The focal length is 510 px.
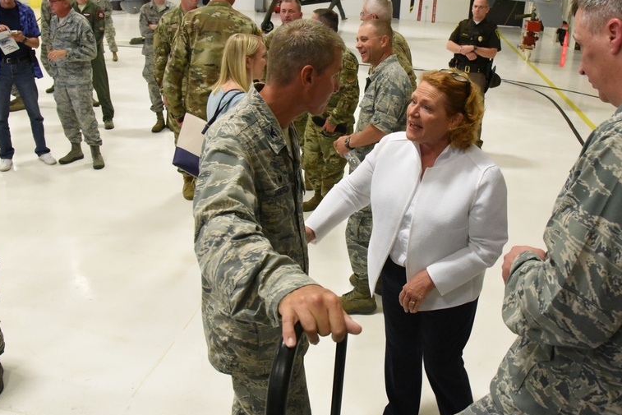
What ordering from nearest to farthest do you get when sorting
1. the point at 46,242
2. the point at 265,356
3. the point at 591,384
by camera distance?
the point at 591,384
the point at 265,356
the point at 46,242

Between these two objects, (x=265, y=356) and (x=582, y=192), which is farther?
(x=265, y=356)

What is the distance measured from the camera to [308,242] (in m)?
1.95

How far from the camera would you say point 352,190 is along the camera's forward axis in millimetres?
2146

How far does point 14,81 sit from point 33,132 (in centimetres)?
57

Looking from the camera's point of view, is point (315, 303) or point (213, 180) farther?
point (213, 180)

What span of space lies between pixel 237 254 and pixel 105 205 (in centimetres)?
425

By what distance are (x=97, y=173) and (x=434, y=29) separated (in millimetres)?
17936

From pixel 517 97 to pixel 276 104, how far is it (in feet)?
29.1

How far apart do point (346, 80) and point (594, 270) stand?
10.4ft

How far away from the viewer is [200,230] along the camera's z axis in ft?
3.98

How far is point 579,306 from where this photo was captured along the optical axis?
103cm

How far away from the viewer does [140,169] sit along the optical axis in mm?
5770

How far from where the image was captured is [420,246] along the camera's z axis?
198 cm

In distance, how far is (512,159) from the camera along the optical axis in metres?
6.13

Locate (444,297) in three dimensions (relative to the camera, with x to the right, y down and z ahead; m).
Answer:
(0.54, 0.36, 2.01)

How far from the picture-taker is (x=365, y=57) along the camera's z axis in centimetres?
314

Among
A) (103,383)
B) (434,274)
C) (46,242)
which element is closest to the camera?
(434,274)

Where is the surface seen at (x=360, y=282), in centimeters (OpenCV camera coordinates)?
(33, 49, 334)

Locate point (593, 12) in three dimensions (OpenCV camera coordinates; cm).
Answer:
(64, -44, 109)

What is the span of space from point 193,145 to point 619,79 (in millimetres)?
2598

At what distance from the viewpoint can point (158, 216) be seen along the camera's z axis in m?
4.75
